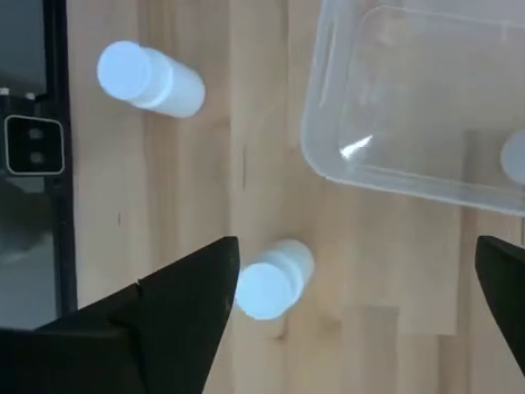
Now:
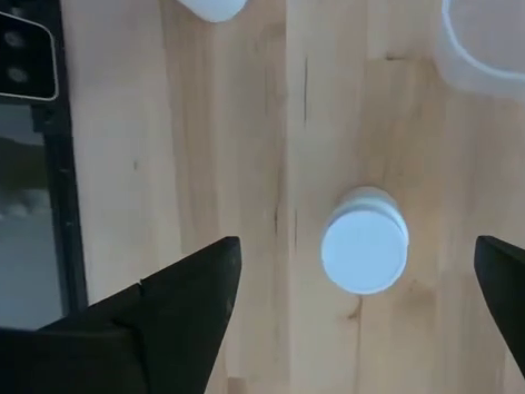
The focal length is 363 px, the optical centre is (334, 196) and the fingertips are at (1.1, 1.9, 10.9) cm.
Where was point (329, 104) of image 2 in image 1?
[261, 177]
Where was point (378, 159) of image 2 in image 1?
[297, 218]
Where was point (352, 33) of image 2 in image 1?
[276, 129]
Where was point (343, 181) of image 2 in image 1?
[271, 234]
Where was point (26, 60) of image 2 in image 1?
[42, 147]
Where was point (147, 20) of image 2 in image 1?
[131, 115]
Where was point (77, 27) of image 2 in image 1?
[80, 119]
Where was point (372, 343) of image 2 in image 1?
[295, 360]
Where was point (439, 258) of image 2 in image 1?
[343, 296]
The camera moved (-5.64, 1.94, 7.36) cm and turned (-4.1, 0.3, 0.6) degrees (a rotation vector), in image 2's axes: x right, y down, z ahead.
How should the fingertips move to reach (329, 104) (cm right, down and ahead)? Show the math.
Match in image 1: (261, 177)
Lens distortion: small
With the camera's turn undone = (261, 177) rotated by (4.1, -0.3, -0.6) degrees = (258, 152)
Shift in x = 258 - 329 = -71 px
Pixels from centre = 258 - 334 = -76 px
Depth = (focal length · move right - pixels from centre · move ahead) / shift = (363 · (-5.64) - (-76) · 7.36) / (-71) = (-2047.32 - (-559.36)) / (-71) = -1487.96 / (-71) = 21.0 cm
Right of the camera = (x - centre x) · depth / focal length = (329 - 334) · 21.0 / 363 = -0.3 cm
Down from the camera = (y - centre y) · depth / focal length = (104 - 196) · 21.0 / 363 = -5.3 cm
Offset = (right, down, depth) - fingertips = (-0.3, -5.3, 21.0) - (1.1, 1.9, 10.9) = (-1.4, -7.2, 10.1) cm
Between the fingers? no
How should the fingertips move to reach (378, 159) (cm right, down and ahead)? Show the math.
Match in image 1: (297, 218)
Lens distortion: small
With the camera's turn undone = (297, 218) rotated by (4.1, -0.3, -0.6) degrees = (295, 192)
Shift in x = 295 - 378 = -83 px
Pixels from centre = 295 - 334 = -39 px
Depth = (focal length · move right - pixels from centre · move ahead) / shift = (363 · (-5.64) - (-39) · 7.36) / (-83) = (-2047.32 - (-287.04)) / (-83) = -1760.28 / (-83) = 21.2 cm
Right of the camera = (x - centre x) · depth / focal length = (378 - 334) · 21.2 / 363 = 2.6 cm
Down from the camera = (y - centre y) · depth / focal length = (159 - 196) · 21.2 / 363 = -2.2 cm
Offset = (right, down, depth) - fingertips = (2.6, -2.2, 21.2) - (1.1, 1.9, 10.9) = (1.5, -4.1, 10.3) cm
Between the fingers? no
